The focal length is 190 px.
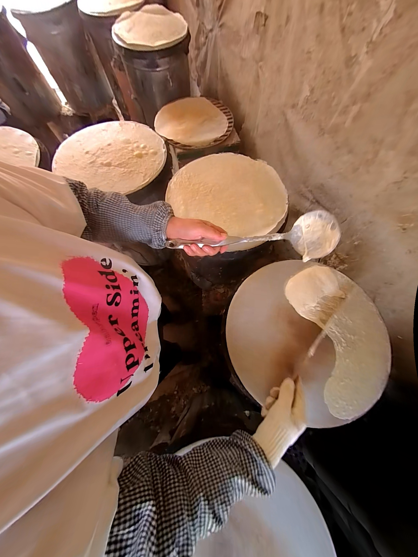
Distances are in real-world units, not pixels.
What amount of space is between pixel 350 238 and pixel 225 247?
0.566 meters

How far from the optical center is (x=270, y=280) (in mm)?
515

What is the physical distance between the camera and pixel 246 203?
0.594m

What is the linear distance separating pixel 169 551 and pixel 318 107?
106.8 centimetres

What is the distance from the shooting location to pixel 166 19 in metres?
1.062

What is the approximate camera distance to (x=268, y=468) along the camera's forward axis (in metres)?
0.288

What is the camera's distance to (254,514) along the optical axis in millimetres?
368

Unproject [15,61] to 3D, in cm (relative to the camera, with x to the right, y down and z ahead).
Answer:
(-139.0, -156.0, 134.2)

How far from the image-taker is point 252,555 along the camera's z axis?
0.341 m

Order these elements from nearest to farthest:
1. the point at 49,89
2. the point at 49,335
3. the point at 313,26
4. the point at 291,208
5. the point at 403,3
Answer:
the point at 49,335
the point at 403,3
the point at 313,26
the point at 291,208
the point at 49,89

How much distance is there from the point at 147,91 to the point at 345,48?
1.131m

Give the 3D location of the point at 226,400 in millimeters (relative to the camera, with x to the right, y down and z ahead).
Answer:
(66, 462, 704)

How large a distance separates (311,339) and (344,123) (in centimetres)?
65.3

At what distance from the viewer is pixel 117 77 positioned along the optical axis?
131.1 centimetres

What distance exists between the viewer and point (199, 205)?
590mm

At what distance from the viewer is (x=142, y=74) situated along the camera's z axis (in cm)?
109.1

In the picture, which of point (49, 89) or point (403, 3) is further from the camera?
point (49, 89)

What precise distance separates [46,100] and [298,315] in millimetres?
2464

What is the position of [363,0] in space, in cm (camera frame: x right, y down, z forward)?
(36.3, -65.6, 43.9)

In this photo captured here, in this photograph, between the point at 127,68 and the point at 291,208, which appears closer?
the point at 291,208

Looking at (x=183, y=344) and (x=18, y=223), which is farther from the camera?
(x=183, y=344)

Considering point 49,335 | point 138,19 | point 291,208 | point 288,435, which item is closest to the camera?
point 49,335

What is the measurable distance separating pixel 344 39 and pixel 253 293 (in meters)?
0.720
